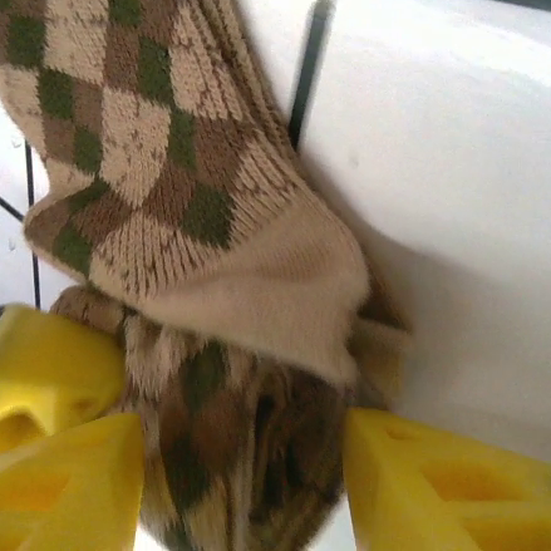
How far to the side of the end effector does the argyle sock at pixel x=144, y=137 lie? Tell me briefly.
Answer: Around 21 mm to the left.
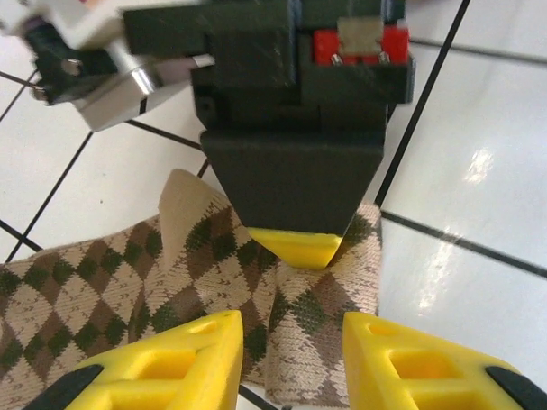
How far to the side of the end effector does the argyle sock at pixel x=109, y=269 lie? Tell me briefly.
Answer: Around 98 mm to the left.
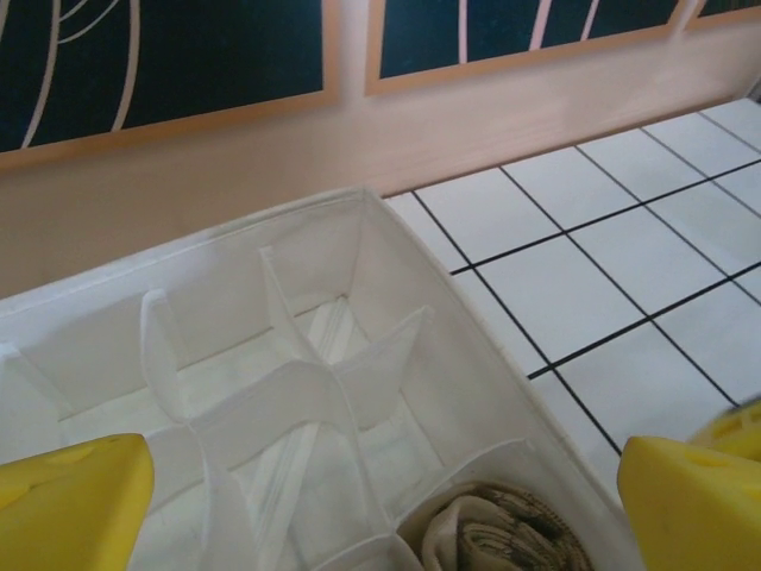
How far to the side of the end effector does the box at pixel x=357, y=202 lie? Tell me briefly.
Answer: Around 15 mm to the left.
